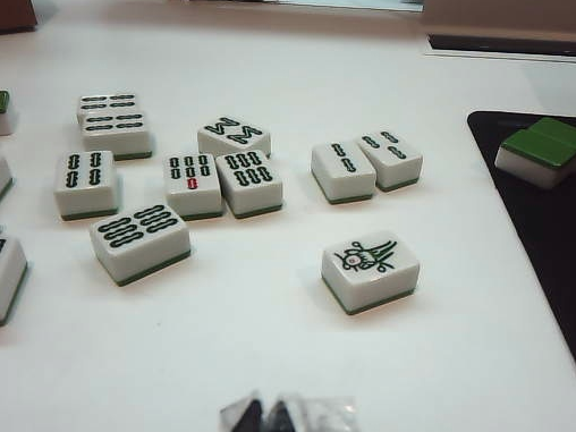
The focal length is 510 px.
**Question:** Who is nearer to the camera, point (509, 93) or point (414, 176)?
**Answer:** Point (414, 176)

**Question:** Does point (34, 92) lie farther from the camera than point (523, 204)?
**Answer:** Yes

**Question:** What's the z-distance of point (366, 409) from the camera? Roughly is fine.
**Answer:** ~0.22 m

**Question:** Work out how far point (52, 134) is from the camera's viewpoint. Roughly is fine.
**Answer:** ~0.41 m

